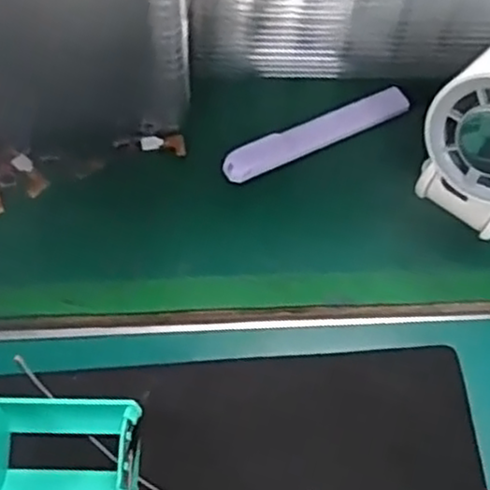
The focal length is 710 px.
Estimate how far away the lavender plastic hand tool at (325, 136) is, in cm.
38.0
